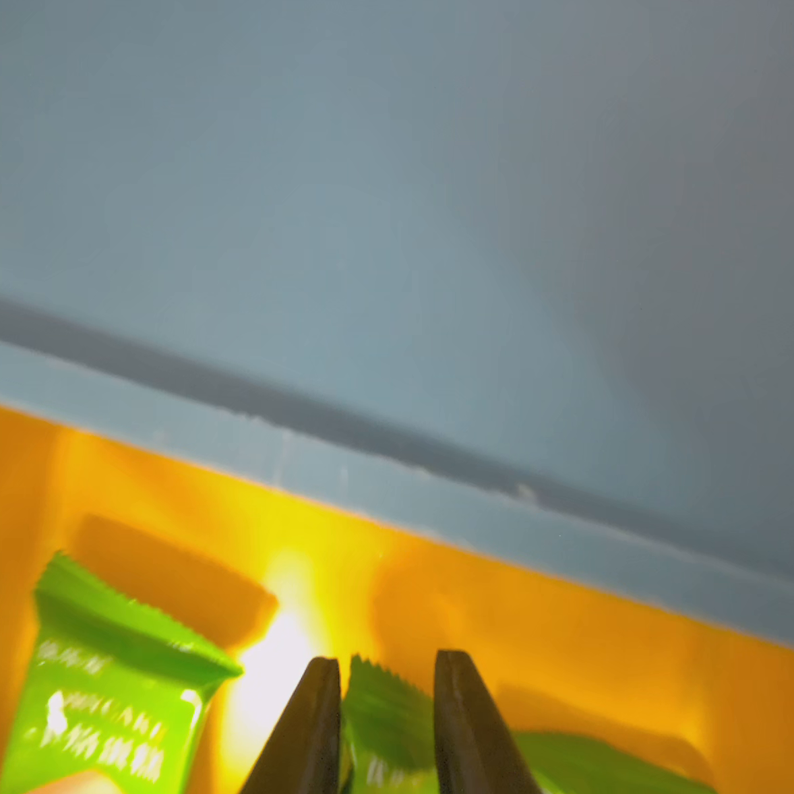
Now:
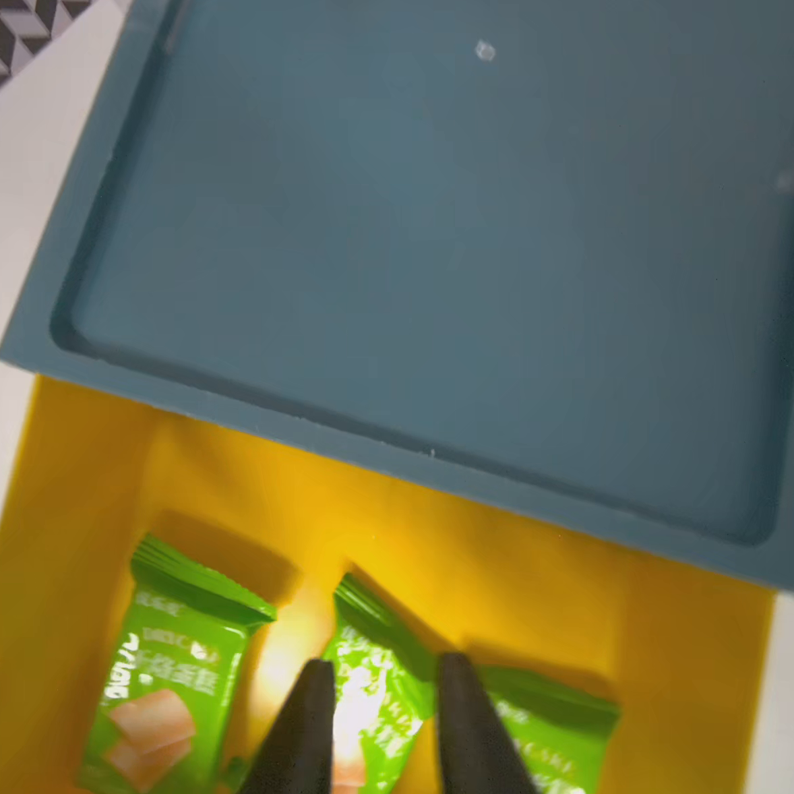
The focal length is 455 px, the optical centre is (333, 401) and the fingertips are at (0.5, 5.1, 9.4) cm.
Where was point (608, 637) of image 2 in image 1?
[698, 695]
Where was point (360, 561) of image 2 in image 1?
[360, 585]
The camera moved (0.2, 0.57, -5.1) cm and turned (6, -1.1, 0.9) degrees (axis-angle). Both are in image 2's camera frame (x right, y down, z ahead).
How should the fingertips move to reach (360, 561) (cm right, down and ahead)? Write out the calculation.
Match in image 1: (360, 585)
Lens distortion: small
Without the rotation = (360, 585) rotated by (-6, 1.1, -0.9) degrees = (374, 643)
Shift in y = 643 - 561 = 82 px
Pixels from centre = 643 - 401 = 242 px
Depth = (focal length * move down - pixels from centre * move ahead) / shift = (455 * 0.57 - 242 * (-5.1)) / 82 = (259.35 - (-1234.2)) / 82 = 1493.55 / 82 = 18.2 cm
Right of the camera ~ 1.1 cm
Down from the camera ~ 6.0 cm
From the fingertips = (right, down, depth) - fingertips = (1.1, 6.0, 18.2) - (0.5, 5.1, 9.4) = (0.6, 0.9, 8.8) cm
Between the fingers? no
